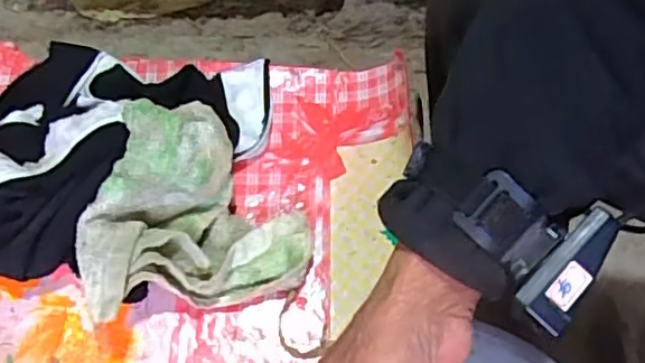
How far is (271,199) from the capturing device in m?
0.491

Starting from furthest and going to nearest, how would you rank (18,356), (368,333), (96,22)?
(96,22) → (18,356) → (368,333)

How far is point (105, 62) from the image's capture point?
51.2 centimetres

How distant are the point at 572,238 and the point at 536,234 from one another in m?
0.019

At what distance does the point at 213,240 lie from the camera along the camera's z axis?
1.519ft

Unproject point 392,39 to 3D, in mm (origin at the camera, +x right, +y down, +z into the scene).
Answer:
(99, -200, 965)

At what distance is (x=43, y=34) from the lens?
95.4 cm

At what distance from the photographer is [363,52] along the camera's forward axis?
3.162 ft

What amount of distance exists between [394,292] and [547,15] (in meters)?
0.158

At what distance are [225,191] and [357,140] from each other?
0.109 m

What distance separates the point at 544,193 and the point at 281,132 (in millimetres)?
232

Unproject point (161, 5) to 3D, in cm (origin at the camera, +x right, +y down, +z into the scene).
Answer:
(-22.6, -24.8, 96.3)

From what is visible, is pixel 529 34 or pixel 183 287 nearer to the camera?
pixel 529 34

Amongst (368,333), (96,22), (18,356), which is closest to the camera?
(368,333)

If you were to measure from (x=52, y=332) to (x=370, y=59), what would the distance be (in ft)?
2.111

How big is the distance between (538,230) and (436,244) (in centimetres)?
5.9

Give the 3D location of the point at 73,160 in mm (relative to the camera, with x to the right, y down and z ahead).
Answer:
(-158, -13, 435)

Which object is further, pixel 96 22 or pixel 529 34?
pixel 96 22

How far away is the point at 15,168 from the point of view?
440mm

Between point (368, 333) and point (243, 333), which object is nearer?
point (368, 333)

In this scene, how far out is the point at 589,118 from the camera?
0.327m

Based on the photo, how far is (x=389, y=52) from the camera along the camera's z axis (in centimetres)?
96.7

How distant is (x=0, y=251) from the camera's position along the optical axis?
17.08 inches
